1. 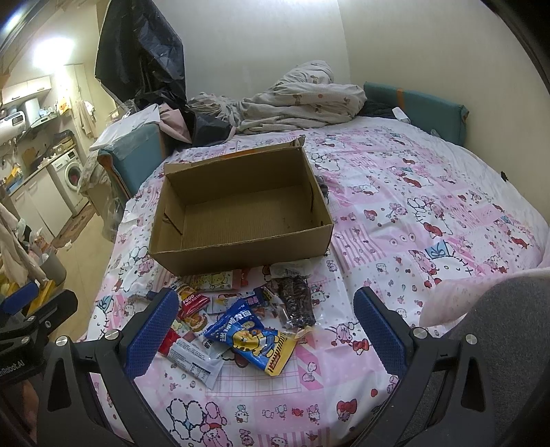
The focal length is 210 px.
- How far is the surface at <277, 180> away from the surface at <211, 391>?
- About 15.8 inches.
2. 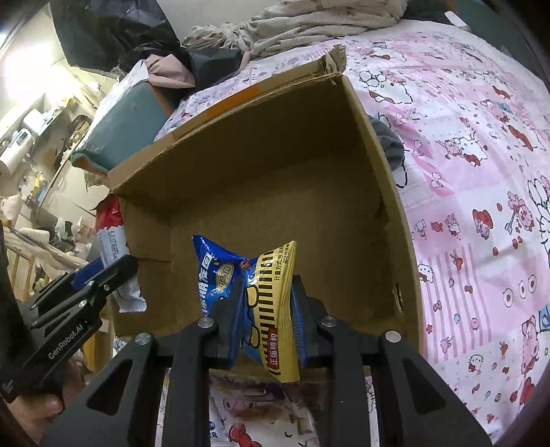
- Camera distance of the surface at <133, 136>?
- About 20.8 inches.
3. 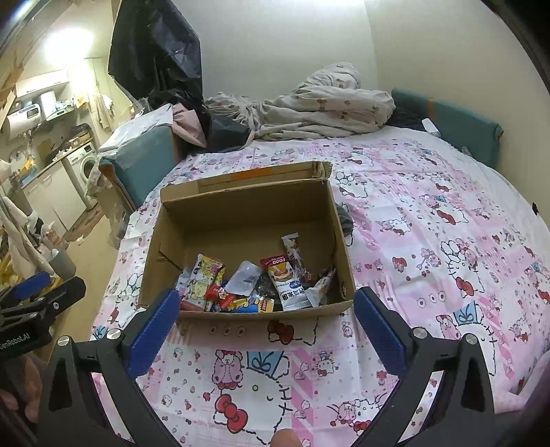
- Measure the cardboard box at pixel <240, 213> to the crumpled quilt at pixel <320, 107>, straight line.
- About 32.1 inches.
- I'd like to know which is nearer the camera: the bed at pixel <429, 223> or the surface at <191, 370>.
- The surface at <191, 370>.
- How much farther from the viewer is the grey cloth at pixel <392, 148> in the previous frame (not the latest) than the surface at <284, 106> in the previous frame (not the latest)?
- About 2.3 inches.
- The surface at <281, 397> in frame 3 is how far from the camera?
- About 8.0 inches.
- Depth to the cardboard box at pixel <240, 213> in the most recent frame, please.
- About 14.5 inches.
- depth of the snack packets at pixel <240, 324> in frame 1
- About 10.0 inches.
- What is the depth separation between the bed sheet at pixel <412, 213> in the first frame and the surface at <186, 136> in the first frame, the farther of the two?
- About 25.8 inches.
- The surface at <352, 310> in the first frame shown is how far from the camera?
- About 10.6 inches.
